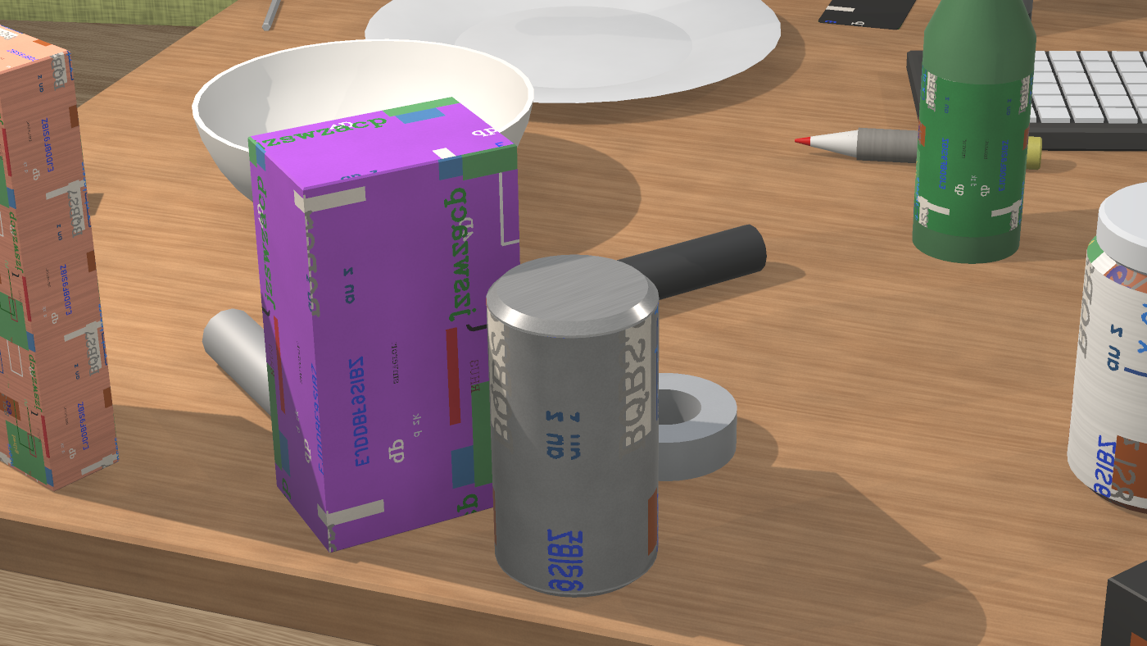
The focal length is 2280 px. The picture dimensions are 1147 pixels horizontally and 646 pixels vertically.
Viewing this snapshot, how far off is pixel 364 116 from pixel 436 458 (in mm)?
142

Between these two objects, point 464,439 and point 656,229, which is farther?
point 656,229

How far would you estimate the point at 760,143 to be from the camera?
1.314 metres

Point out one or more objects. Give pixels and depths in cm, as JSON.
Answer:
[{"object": "box", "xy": [383, 312], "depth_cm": 89.5}, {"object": "plate", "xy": [596, 41], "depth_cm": 145.9}]

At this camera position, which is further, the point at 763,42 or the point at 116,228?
the point at 763,42

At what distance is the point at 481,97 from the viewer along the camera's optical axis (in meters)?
1.267

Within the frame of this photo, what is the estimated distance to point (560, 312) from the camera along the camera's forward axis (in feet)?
2.788

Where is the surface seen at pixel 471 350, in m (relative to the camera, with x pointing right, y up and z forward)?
(-0.041, -0.011, 0.921)

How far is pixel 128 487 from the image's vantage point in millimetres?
979

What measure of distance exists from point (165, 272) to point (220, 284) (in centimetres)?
3.3

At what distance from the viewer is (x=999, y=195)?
1151 mm

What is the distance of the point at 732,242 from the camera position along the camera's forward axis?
44.78 inches

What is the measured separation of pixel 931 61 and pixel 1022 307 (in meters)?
0.130

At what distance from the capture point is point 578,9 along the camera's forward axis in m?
1.515

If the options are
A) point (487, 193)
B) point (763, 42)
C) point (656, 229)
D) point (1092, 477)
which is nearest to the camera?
point (487, 193)

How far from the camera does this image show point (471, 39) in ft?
4.806

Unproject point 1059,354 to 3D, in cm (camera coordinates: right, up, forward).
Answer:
(23.0, -1.5, 107.6)

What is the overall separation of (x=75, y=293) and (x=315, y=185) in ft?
0.490
